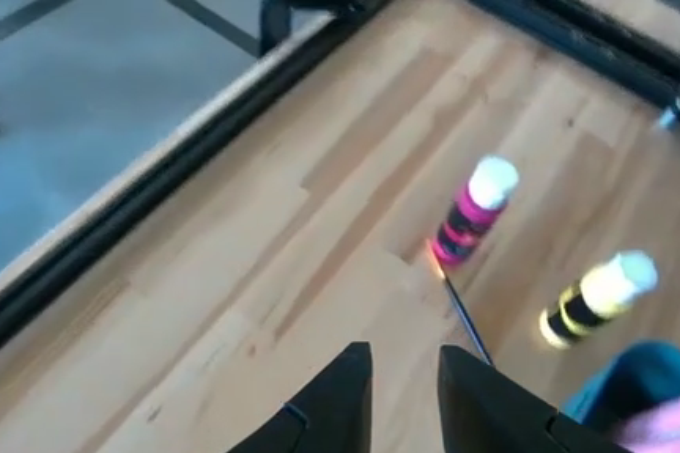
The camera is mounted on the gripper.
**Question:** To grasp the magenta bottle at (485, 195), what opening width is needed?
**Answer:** approx. 3.0 centimetres

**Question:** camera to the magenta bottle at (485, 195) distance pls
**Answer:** approx. 33.4 centimetres

